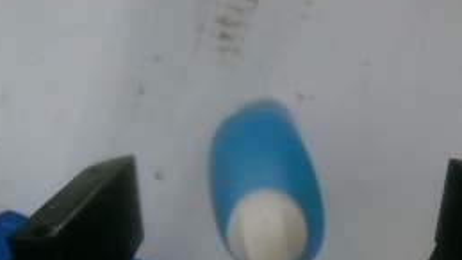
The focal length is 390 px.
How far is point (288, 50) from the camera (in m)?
0.322
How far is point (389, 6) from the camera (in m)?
0.310
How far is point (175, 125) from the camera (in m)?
0.340
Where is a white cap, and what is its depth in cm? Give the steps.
Position in the image: (266, 223)
Endpoints: (235, 206), (299, 257)
Size in the image = sqrt((299 - 235)^2 + (257 - 206)^2) = 82 px
True size ≈ 3.3 cm
Depth = focal length * true size / size in the image = 390 * 3.3 / 82 = 15.7 cm
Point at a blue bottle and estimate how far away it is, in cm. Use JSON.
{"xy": [263, 178], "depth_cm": 17.1}
